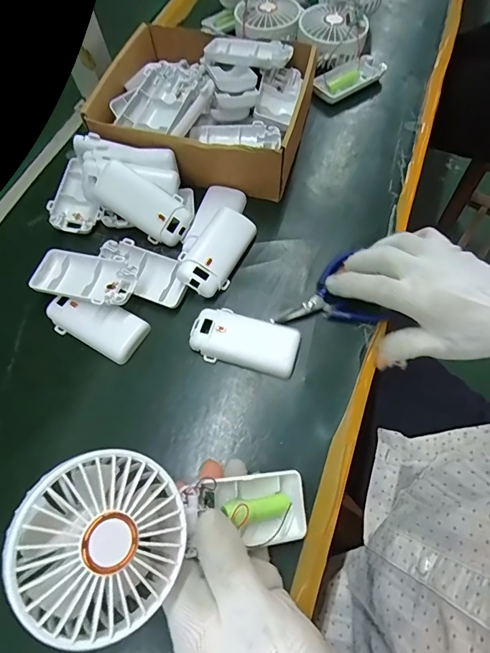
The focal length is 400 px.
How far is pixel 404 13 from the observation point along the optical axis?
0.582 m

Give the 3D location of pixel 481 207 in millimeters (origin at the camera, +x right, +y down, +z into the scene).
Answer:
(675, -339, 1146)

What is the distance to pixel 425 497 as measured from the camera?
1.176ft

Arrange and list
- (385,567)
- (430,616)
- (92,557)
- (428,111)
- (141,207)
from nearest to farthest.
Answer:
(92,557) < (430,616) < (385,567) < (141,207) < (428,111)

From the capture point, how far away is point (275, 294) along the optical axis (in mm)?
378

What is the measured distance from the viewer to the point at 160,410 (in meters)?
0.339

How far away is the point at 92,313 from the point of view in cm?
36.5

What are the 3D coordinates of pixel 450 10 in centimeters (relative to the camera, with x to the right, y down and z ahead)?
(28.2, -43.6, 55.3)

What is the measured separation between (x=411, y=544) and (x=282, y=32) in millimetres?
592

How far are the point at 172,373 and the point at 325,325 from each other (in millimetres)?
144

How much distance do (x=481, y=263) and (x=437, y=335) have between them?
0.237ft

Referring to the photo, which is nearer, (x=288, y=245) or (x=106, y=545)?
(x=106, y=545)

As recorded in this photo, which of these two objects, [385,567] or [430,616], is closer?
[430,616]

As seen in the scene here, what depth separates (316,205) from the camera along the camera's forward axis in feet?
1.465

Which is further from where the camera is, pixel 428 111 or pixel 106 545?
pixel 428 111

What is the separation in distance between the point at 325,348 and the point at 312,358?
0.051ft

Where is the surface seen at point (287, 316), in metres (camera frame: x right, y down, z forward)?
(0.039, -0.009, 0.365)

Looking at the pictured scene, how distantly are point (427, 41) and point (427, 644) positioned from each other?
65.6cm

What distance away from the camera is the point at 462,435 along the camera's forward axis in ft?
1.298

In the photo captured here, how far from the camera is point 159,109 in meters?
0.421

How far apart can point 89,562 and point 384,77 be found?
0.583 meters

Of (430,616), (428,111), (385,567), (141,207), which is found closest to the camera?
(430,616)

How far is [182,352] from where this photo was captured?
1.174 feet
